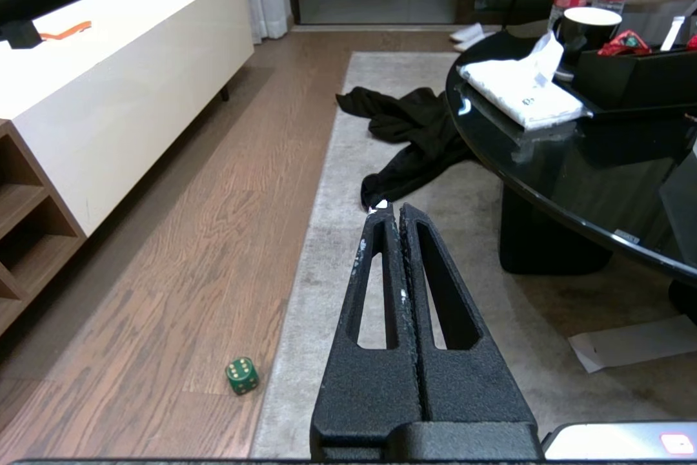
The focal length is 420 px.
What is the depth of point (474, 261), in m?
0.992
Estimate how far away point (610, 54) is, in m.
0.631
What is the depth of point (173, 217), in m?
1.159
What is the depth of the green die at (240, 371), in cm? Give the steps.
Real size ~ 6.2 cm
Edge pixels: (235, 359), (249, 391)
Apparent size = sqrt((249 - 235)**2 + (391 - 359)**2) = 35 px
Depth = focal length * real size / apparent size = 420 * 6.2 / 35 = 74.4 cm
